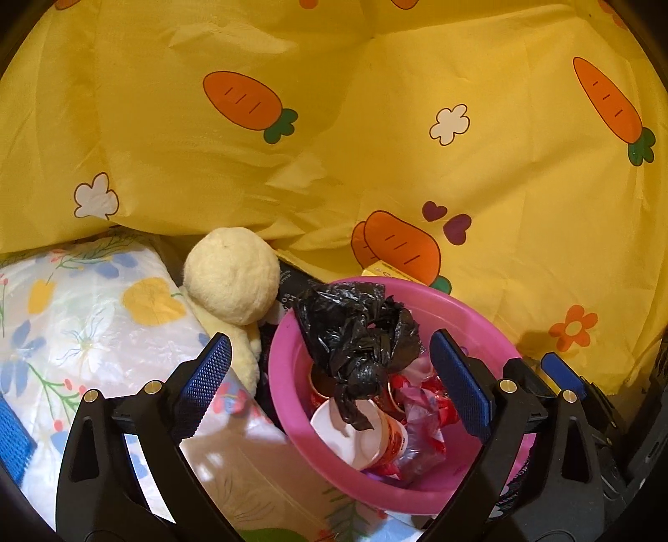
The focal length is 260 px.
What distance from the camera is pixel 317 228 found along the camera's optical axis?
0.494m

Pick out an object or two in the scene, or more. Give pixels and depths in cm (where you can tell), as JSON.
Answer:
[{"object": "yellow carrot-print cloth", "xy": [334, 124], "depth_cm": 39.7}, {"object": "floral plastic package", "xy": [83, 325]}, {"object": "white cup", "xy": [355, 437], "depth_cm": 16.6}, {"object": "cream plush toy", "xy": [231, 275], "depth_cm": 29.7}, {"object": "pink basin", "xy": [471, 320], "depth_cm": 25.4}, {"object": "crumpled black plastic bag", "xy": [355, 333], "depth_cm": 18.9}]

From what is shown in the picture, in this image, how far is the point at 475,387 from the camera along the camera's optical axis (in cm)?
6.9

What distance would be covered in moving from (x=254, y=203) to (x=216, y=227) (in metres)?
0.086

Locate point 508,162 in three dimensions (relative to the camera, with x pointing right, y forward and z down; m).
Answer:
(0.231, 0.251, -0.134)

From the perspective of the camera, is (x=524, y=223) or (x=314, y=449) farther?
(x=524, y=223)

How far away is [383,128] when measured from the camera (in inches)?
13.96

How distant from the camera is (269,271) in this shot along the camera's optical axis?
33.5cm

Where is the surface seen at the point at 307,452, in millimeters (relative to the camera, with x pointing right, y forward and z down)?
(-12, 106, 98)

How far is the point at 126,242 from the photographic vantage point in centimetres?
27.9

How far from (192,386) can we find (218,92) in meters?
0.374

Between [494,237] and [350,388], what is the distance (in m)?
0.290

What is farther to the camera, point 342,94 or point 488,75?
point 342,94

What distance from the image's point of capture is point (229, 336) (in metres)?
0.317

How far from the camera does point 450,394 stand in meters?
0.086

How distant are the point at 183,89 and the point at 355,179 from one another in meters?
0.315

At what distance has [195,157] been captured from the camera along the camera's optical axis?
31.2cm

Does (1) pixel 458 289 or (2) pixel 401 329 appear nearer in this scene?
(2) pixel 401 329
